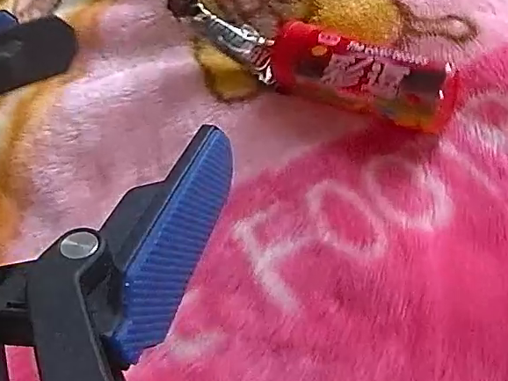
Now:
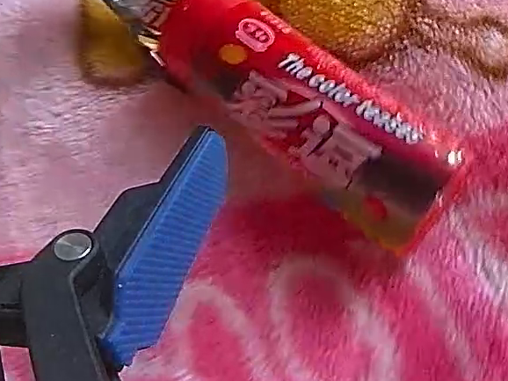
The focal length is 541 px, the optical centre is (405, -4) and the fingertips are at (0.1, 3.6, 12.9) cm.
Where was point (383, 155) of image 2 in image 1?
[411, 71]
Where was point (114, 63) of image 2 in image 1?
[236, 88]
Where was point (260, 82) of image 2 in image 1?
[338, 58]
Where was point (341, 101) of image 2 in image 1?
[383, 55]
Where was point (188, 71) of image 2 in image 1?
[292, 73]
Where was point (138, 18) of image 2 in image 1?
[248, 59]
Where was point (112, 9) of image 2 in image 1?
[230, 56]
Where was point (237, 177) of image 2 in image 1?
[330, 125]
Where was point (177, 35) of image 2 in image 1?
[282, 52]
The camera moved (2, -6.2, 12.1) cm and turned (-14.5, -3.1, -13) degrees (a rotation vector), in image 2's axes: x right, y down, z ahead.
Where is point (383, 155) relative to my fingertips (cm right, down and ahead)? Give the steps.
Same point in image 1: (411, 71)
Lens distortion: small
Without the rotation = (411, 71) rotated by (14.5, 3.1, 13) degrees = (439, -63)
Parallax in y = -63 - 155 = -218 px
Pixels from centre = -63 - (-4) = -59 px
Depth = (focal length * move down - pixels from centre * move ahead) / parallax = (541 * (-6.2) - (-59) * 12.1) / (-218) = (-3354.2 - (-713.9)) / (-218) = -2640.3 / (-218) = 12.1 cm
Right of the camera = (x - centre x) * depth / focal length = (383 - 405) * 12.1 / 541 = -0.5 cm
Down from the camera = (y - centre y) * depth / focal length = (155 - (-4)) * 12.1 / 541 = 3.6 cm
From the fingertips = (right, down, depth) - fingertips = (-0.5, 3.6, 12.1) - (0.1, 3.6, 12.9) = (-0.6, 0.0, -0.8) cm
Between the fingers? yes
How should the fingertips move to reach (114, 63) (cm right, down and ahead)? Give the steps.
Same point in image 1: (236, 88)
Lens distortion: too large to triangulate
Depth by eye ~ 15.8 cm
Right of the camera ~ -9.5 cm
Down from the camera ~ 2.2 cm
From the fingertips = (right, down, depth) - fingertips = (-9.5, 2.2, 15.8) - (0.1, 3.6, 12.9) = (-9.6, -1.4, 2.9) cm
Between the fingers? no
